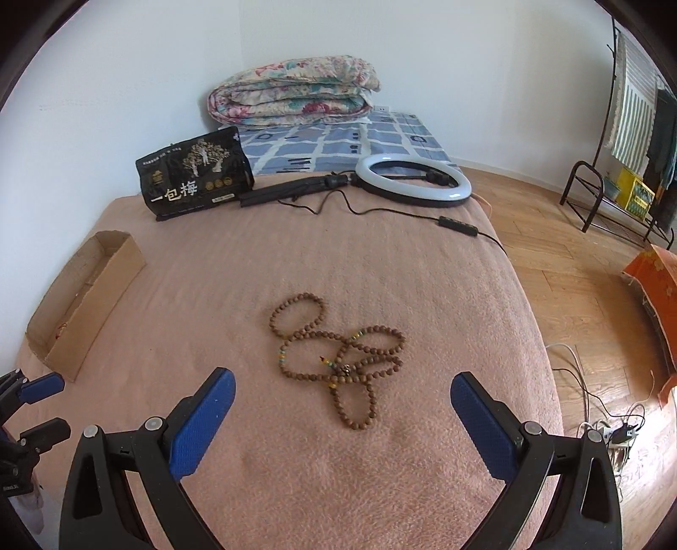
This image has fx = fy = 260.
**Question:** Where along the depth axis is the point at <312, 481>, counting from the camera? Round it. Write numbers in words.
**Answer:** Seven inches

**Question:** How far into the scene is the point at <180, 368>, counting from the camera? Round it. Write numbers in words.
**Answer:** Nine inches

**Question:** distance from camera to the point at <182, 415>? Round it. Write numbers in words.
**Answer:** Three inches

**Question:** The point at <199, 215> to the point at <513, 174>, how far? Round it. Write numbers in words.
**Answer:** Seventy-five inches

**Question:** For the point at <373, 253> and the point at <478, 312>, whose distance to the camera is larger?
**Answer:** The point at <373, 253>

